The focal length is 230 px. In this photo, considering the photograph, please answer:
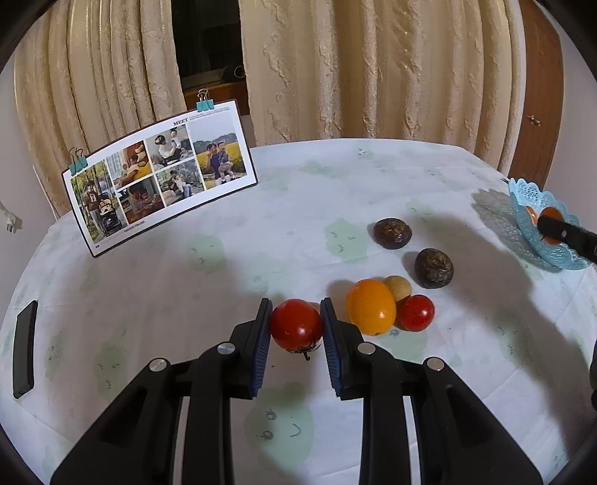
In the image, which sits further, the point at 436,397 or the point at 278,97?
the point at 278,97

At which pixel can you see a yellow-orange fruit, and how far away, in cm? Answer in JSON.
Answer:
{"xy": [371, 306], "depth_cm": 14.9}

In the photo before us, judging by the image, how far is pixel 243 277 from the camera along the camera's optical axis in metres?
0.214

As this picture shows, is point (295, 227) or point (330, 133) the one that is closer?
point (295, 227)

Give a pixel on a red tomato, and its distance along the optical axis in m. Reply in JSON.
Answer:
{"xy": [296, 324], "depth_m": 0.103}

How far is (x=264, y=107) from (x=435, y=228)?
1.803 ft

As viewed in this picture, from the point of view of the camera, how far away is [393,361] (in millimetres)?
66

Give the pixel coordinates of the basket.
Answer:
(527, 231)

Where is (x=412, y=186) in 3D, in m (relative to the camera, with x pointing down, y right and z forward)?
(-0.097, 0.187, 0.327)

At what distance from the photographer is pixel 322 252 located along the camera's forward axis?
0.764ft

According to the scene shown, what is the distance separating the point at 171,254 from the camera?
24.5cm

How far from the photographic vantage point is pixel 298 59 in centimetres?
45.9

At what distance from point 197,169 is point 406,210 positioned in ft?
0.984

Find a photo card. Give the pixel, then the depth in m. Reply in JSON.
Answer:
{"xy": [160, 174], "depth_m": 0.275}

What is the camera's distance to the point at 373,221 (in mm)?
265

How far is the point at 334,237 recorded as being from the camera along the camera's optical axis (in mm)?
249

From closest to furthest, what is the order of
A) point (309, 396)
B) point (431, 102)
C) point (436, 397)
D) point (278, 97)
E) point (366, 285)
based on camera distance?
point (436, 397), point (309, 396), point (366, 285), point (278, 97), point (431, 102)

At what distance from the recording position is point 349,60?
0.497 m

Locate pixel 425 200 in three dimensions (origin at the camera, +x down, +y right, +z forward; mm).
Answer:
(-68, 190, 296)

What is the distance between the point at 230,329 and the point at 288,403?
0.250 feet

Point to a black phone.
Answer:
(25,349)

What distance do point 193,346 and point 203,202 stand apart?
8.83 inches

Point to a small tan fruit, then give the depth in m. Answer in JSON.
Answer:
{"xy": [398, 287], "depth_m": 0.170}
